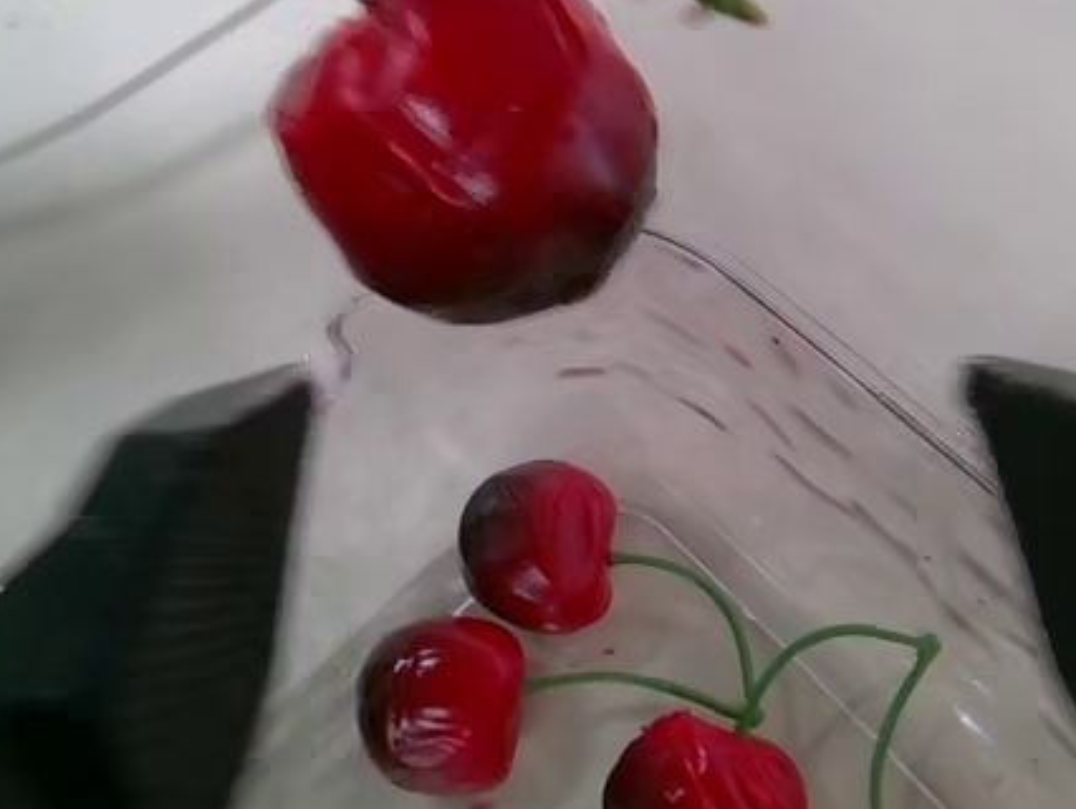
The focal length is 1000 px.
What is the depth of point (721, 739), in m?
0.163
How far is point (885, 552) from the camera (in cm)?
18.7
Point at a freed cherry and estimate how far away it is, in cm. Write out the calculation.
Location: (539, 522)
Edges: (539, 461), (539, 630)
Size in the image = 630 - 461 = 169 px
True size: about 3.1 cm
Distance = focal length * true size / size in the image = 1000 * 3.1 / 169 = 18.3 cm
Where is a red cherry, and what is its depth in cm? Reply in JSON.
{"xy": [700, 800], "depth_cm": 15.6}
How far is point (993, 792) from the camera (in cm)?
16.7
